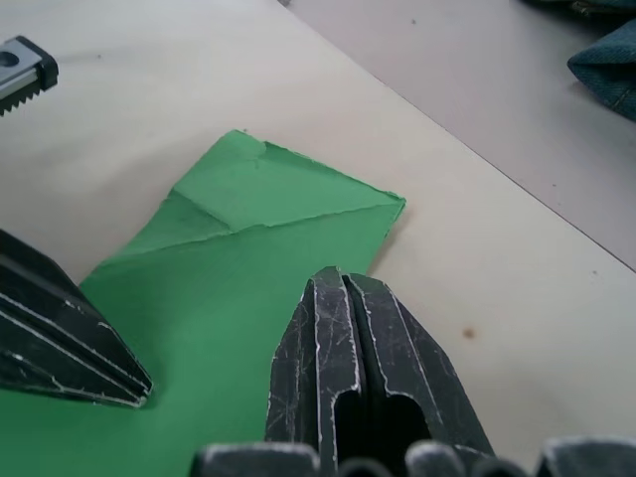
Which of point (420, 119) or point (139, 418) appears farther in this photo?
point (420, 119)

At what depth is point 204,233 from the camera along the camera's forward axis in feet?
0.447

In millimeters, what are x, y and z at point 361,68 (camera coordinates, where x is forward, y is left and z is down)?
(230, -25, -99)

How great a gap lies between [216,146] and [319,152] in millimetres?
47

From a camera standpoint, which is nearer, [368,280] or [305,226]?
[368,280]

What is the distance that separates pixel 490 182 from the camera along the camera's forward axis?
0.173 meters

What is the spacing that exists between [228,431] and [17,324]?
0.182 ft

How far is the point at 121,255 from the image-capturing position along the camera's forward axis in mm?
132

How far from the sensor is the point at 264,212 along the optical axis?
0.143 metres

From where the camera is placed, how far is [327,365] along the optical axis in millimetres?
60

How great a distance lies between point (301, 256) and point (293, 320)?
59 mm

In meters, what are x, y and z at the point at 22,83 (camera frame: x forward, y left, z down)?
(0.120, 0.093, -0.047)

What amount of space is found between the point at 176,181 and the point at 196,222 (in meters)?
0.034

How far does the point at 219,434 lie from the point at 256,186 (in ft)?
0.288

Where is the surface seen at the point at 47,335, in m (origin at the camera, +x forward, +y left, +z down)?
(0.088, 0.062, 0.023)

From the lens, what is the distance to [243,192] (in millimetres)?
149

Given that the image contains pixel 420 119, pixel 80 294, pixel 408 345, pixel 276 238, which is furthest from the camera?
pixel 420 119

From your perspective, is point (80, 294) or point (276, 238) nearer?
point (80, 294)

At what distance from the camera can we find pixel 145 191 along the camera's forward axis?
160 millimetres

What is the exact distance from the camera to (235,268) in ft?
0.423

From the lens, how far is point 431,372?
0.203ft

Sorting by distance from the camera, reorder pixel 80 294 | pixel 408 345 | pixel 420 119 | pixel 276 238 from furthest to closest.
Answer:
pixel 420 119, pixel 276 238, pixel 80 294, pixel 408 345
